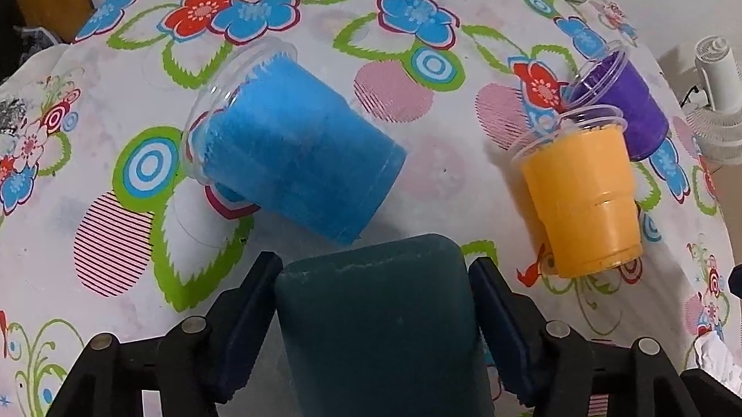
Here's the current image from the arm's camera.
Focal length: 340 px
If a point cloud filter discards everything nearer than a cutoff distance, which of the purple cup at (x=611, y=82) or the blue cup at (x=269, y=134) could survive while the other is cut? the purple cup
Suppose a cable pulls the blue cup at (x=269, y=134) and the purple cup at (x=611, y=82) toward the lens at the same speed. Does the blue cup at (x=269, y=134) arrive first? yes
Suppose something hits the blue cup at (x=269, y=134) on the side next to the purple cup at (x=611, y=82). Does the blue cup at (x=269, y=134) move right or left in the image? left
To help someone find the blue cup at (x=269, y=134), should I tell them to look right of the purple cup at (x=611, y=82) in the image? no
